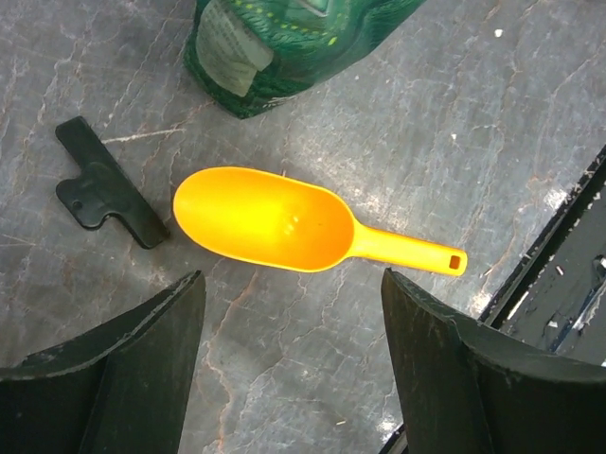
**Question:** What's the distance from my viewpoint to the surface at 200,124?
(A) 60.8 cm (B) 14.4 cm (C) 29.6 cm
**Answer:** (C)

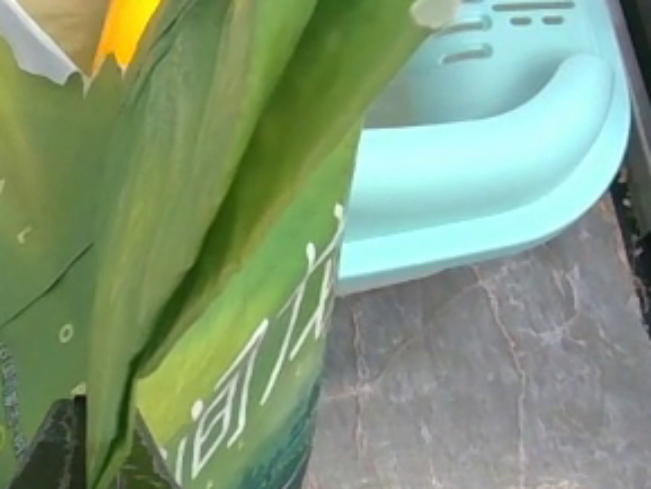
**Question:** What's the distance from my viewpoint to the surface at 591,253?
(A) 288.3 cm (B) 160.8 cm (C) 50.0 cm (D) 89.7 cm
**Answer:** (C)

